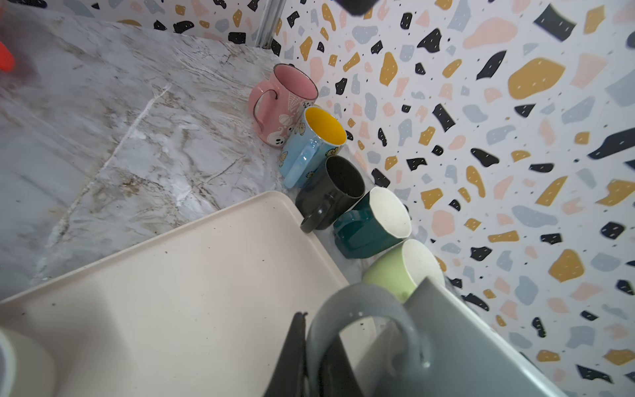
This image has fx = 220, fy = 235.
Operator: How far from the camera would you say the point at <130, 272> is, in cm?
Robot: The range from the camera to the point at <130, 272> is 23.1 centimetres.
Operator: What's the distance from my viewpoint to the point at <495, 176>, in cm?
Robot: From the lens, the point at <495, 176> is about 44.3 centimetres away.
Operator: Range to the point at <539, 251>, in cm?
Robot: From the viewpoint of this photo, the point at <539, 251> is 43.2 centimetres away.
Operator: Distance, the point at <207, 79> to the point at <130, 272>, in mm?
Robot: Taking depth into account, the point at <207, 79> and the point at <130, 272> are 374 millimetres apart.
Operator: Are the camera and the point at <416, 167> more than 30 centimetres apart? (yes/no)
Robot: Yes.
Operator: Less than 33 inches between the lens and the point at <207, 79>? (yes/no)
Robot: Yes.
